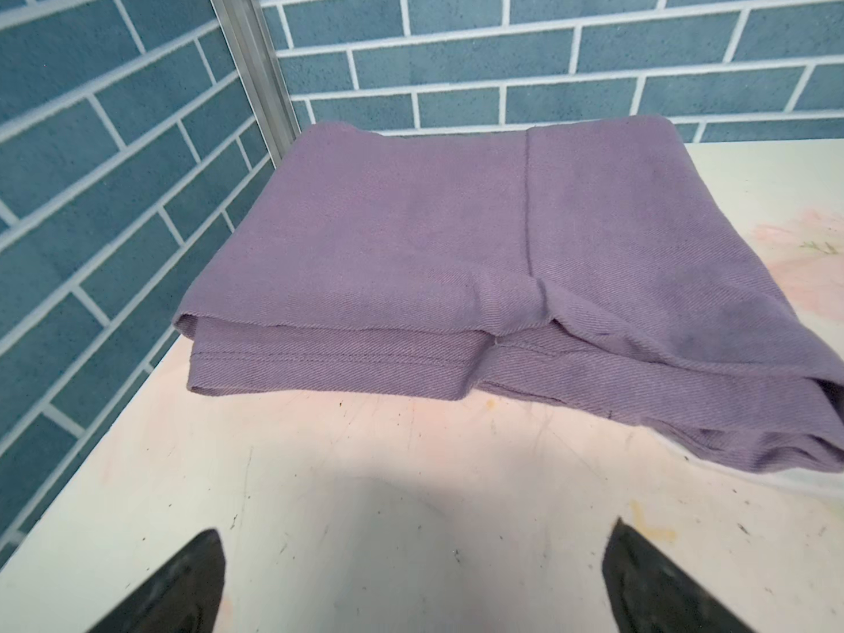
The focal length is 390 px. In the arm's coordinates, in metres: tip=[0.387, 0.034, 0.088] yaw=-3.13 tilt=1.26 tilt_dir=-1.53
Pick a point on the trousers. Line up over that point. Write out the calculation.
Trousers: pixel (471, 254)
Where the gripper would land: (437, 598)
Error right in the image ≈ 0.031 m
Error up in the image ≈ 0.164 m
Image right, in the arm's axes = (cos(yaw), sin(yaw)) = (cos(-3.13), sin(-3.13)) = (-1.000, -0.012)
Image up, in the arm's axes = (-sin(yaw), cos(yaw)) = (0.012, -1.000)
Move = error right × image right + error up × image up = 0.031 × (-1.000, -0.012) + 0.164 × (0.012, -1.000) = (-0.029, -0.164) m
New position = tip + move = (0.387, 0.034) + (-0.029, -0.164) = (0.358, -0.130) m
Length of the move = √((-0.029)² + (-0.164)²) = 0.167 m
Already lined up (within 0.02 m)? 0.167 ≥ 0.02, so no
